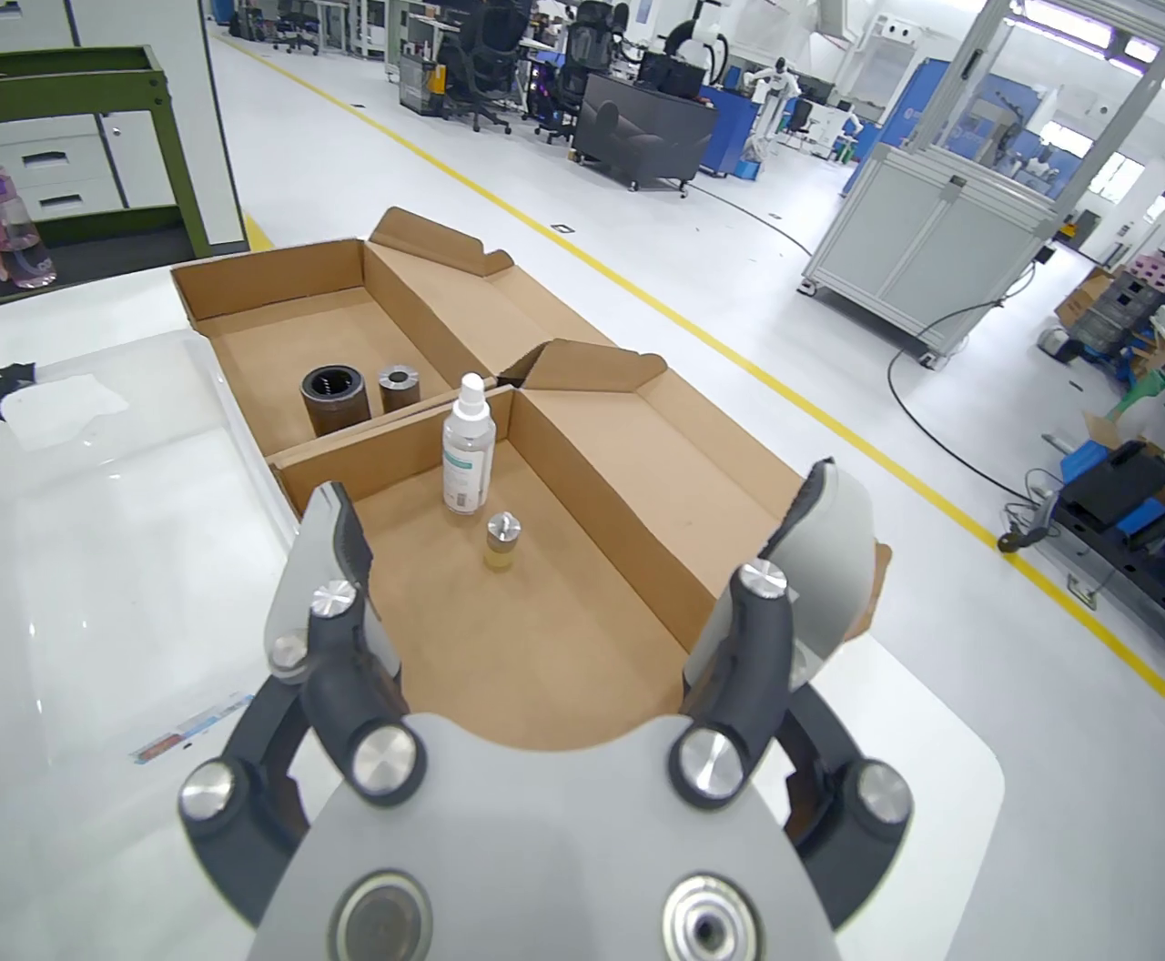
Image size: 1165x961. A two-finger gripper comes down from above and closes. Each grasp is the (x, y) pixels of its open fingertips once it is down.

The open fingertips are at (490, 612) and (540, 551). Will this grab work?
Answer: No

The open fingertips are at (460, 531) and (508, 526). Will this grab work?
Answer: No

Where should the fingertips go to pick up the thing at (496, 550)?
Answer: [[473, 540], [528, 549]]

